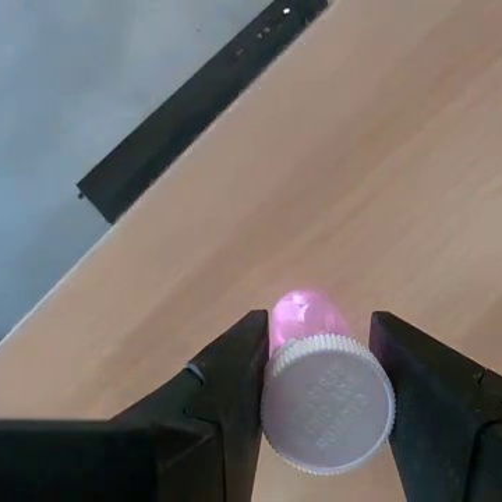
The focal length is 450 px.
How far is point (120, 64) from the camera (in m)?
1.142
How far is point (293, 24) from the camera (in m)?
0.718
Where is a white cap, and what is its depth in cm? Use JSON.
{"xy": [328, 396], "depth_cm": 8.4}
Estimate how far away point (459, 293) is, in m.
0.156
